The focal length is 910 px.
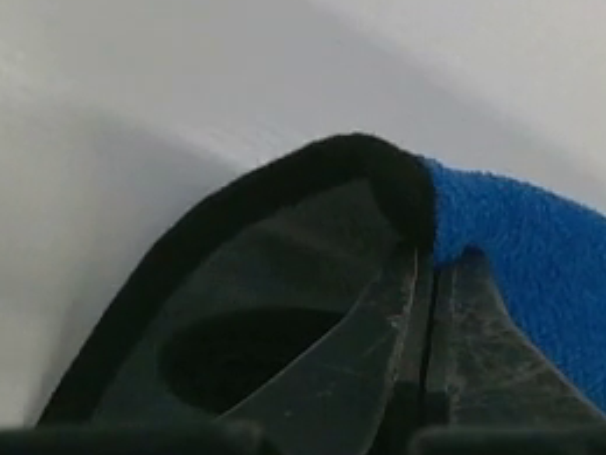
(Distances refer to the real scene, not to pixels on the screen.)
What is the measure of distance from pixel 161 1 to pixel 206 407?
11.0 cm

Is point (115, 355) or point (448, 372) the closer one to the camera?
point (448, 372)

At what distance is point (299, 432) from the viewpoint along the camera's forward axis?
77 mm

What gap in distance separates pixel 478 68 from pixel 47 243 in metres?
0.144

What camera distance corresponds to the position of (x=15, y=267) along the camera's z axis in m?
0.251

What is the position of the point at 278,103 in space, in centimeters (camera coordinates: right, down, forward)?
(-0.7, -3.7, 27.4)

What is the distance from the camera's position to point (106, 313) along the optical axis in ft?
0.851

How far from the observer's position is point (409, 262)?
132 mm

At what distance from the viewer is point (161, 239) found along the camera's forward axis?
0.862 feet

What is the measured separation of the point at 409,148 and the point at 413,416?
21.5cm

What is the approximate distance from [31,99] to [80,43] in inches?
0.76

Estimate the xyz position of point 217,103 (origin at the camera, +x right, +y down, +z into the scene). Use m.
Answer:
(-0.024, -0.035, 0.267)

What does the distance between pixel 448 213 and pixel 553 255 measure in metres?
0.027

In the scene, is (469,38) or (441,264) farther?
(469,38)

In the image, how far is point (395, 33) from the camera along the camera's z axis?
0.941ft

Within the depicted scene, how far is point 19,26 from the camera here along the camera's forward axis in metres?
0.247

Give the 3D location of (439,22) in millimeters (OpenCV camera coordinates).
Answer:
(44, -67, 293)

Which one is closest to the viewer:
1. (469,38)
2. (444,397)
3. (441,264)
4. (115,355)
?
(444,397)

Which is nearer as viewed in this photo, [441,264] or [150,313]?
[441,264]

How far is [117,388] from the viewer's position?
24.9 centimetres

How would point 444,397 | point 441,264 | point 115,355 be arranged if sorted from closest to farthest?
1. point 444,397
2. point 441,264
3. point 115,355

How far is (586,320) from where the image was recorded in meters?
0.167
